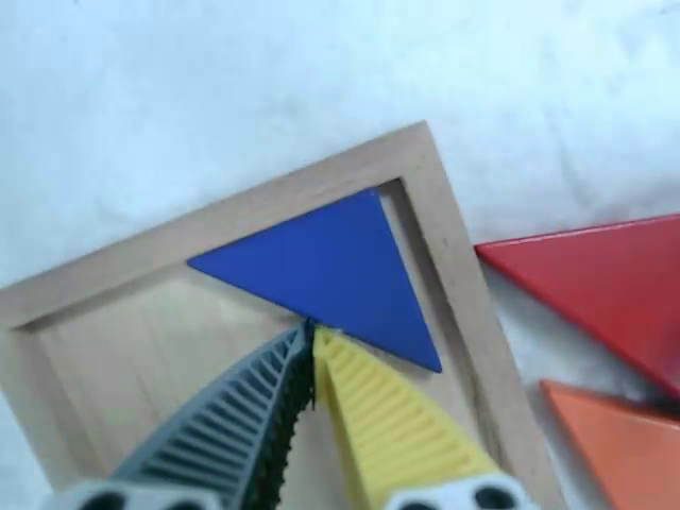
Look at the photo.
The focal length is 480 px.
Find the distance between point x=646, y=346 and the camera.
11.2 cm
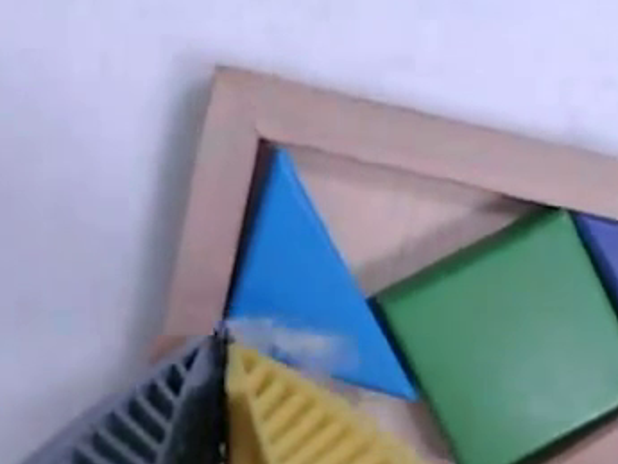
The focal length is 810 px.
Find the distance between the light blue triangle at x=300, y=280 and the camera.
13.2 cm
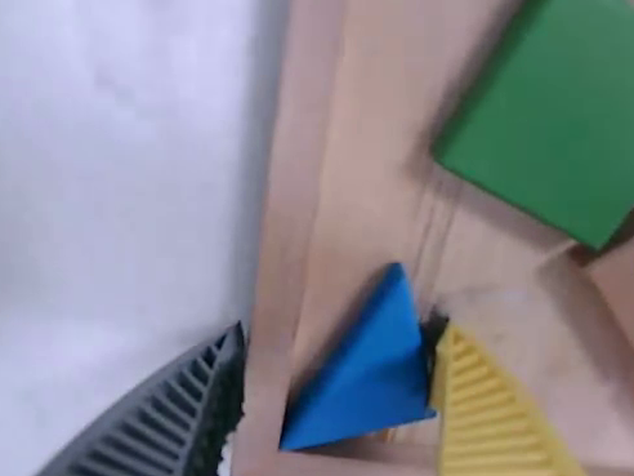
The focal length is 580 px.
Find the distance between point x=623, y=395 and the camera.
13.0 cm
